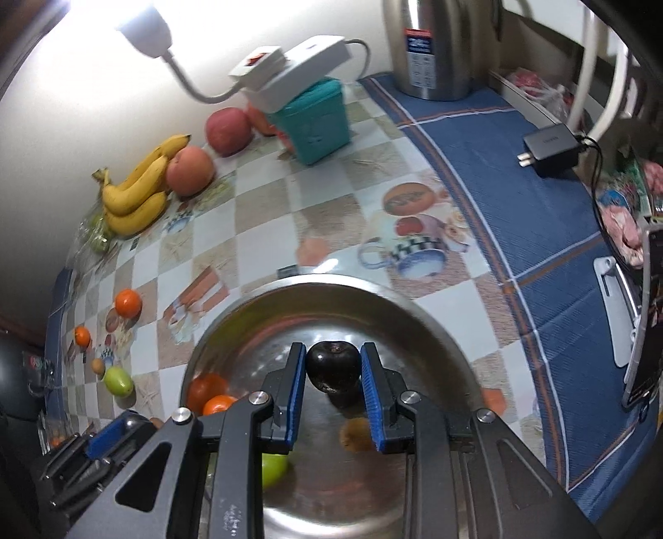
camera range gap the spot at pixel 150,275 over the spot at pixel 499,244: 3.8 in
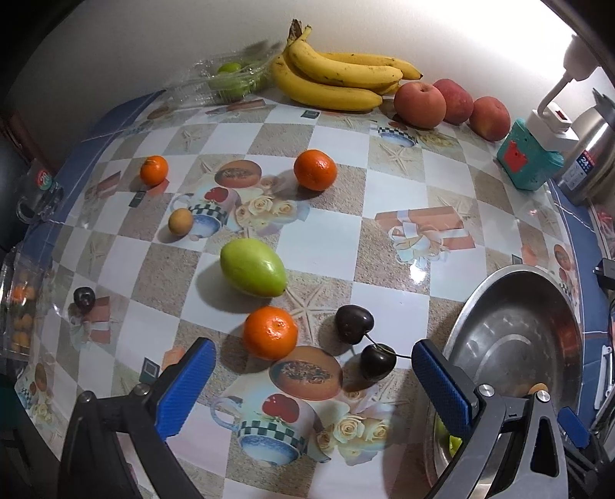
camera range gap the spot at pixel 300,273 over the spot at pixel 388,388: 1.3 in
